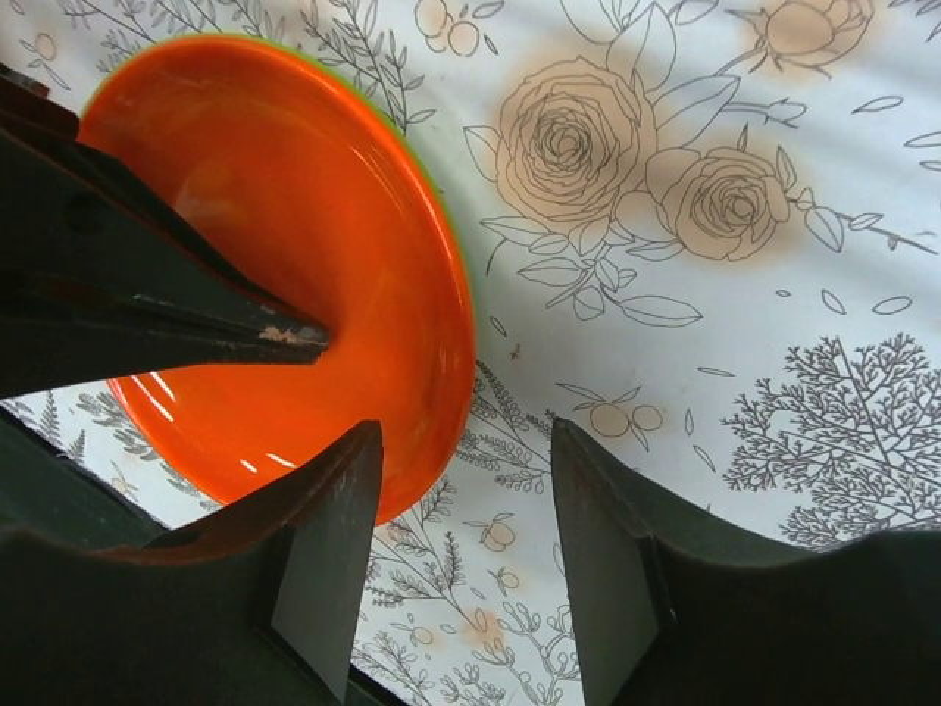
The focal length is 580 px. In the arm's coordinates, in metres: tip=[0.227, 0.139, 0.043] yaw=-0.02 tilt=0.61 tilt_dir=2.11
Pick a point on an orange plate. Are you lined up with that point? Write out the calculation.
Orange plate: at (256, 143)
Going straight down, the gripper lands at: (504, 385)
Gap right in the picture ~ -0.071 m
Gap up in the picture ~ 0.071 m
Picture right, in the arm's axes = (cos(yaw), sin(yaw)) = (cos(-0.02), sin(-0.02)) = (1.000, -0.020)
Picture up, in the arm's axes = (-sin(yaw), cos(yaw)) = (0.020, 1.000)
Move = gap right * picture right + gap up * picture up = -0.071 * (1.000, -0.020) + 0.071 * (0.020, 1.000) = (-0.070, 0.072) m
Goal = tip + move = (0.227, 0.139) + (-0.070, 0.072) = (0.157, 0.211) m
Distance to move = sqrt((-0.070)**2 + 0.072**2) = 0.100 m
Lined up (within 0.02 m)? 0.100 >= 0.02, so no
